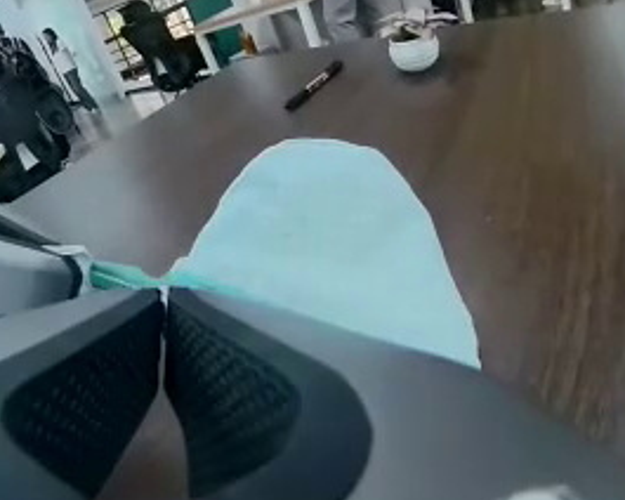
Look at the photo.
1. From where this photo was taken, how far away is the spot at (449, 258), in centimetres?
About 23.3 cm.
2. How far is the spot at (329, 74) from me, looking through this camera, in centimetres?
About 50.2 cm.
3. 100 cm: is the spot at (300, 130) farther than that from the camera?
No.
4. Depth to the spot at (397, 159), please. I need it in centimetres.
About 31.8 cm.
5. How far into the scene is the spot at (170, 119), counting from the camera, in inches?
About 23.3 in.
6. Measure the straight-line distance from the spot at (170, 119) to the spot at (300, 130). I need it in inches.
About 12.6 in.
